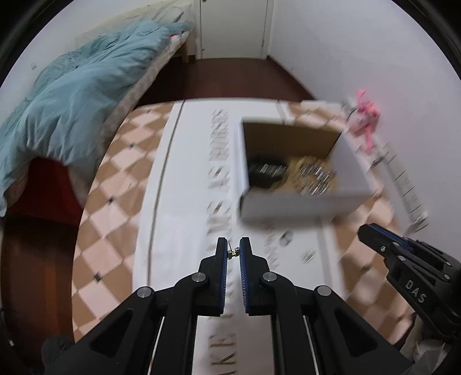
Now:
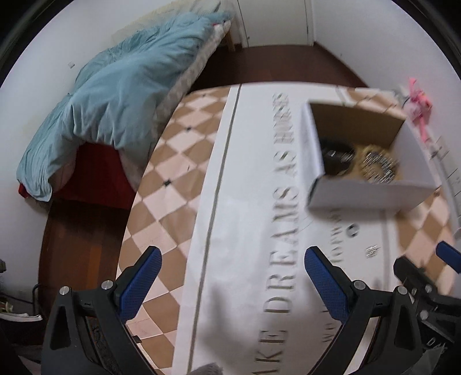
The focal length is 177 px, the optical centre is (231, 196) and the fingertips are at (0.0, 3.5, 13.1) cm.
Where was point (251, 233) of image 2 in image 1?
[188, 246]
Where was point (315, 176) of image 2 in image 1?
[240, 194]
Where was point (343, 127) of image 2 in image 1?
[276, 143]
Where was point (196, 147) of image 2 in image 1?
[137, 165]
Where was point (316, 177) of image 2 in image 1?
[241, 195]
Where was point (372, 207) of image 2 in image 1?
[305, 215]
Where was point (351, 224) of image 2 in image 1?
[285, 232]
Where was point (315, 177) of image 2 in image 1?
[240, 194]
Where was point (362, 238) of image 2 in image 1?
[297, 244]
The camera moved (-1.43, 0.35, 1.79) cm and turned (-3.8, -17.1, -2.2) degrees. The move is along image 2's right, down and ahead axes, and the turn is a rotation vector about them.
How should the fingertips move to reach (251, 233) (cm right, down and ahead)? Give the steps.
Same point in image 1: (188, 246)
Lens distortion: too large to triangulate
Depth ≈ 19.8 cm
Right of the camera ≈ 2.2 cm
Down from the camera ≈ 4.3 cm
From the fingertips = (right, down, depth) - fingertips = (2.2, 4.3, 19.8) - (0.0, 3.5, 13.1) = (2.2, 0.8, 6.7) cm
Would closing now pinch that exact spot? no
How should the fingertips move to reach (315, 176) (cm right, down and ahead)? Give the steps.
Same point in image 1: (240, 194)
Lens distortion: too large to triangulate
Depth ≈ 14.0 cm
Right of the camera ≈ 7.2 cm
Down from the camera ≈ -1.7 cm
From the fingertips = (right, down, depth) - fingertips = (7.2, -1.7, 14.0) - (0.0, 3.5, 13.1) = (7.2, -5.2, 0.9) cm
Would closing now pinch that exact spot? no
